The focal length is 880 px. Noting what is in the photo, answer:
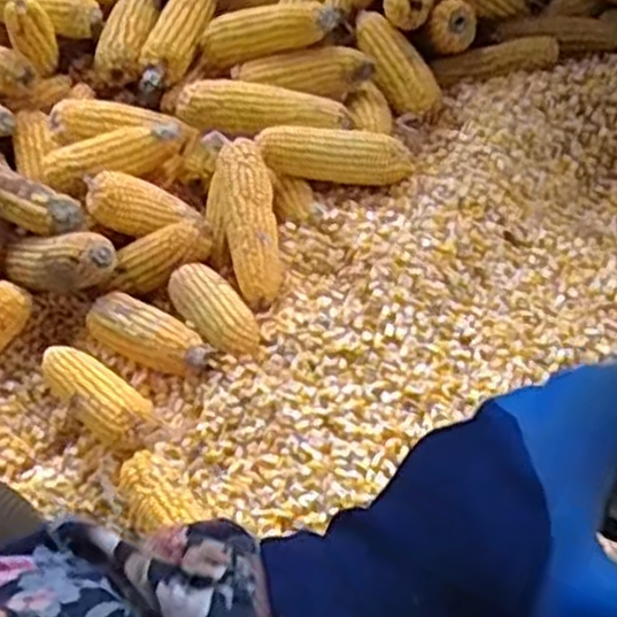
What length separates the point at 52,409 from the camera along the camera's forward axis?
920 millimetres

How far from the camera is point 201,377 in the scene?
864mm

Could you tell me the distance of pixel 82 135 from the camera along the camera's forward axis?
102.1 centimetres

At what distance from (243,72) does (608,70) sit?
1.404ft

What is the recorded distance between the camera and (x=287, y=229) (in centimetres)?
93.9

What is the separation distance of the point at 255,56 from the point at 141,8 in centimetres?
18.7

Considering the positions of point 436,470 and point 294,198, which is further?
point 294,198

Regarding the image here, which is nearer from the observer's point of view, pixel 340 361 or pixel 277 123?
pixel 340 361

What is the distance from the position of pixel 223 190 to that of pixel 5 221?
24.6 centimetres

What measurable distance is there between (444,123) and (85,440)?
1.735 feet

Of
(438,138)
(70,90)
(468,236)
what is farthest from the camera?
(70,90)

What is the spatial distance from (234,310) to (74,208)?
22.9cm

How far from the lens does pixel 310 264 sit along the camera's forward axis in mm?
916

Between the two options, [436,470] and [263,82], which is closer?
[436,470]

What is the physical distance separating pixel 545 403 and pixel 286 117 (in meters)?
0.73

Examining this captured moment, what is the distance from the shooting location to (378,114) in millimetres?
1010

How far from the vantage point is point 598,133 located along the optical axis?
39.02 inches

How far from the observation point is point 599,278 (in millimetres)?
871

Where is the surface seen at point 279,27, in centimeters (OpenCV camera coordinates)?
(-3.3, -32.3, 101.3)

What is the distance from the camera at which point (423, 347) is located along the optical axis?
822 mm

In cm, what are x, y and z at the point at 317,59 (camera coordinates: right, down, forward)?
(1.0, -28.4, 100.5)

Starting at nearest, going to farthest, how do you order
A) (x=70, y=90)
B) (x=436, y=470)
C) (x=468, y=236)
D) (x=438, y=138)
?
(x=436, y=470)
(x=468, y=236)
(x=438, y=138)
(x=70, y=90)

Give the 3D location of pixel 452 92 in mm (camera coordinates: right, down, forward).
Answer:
(168, -253, 1035)
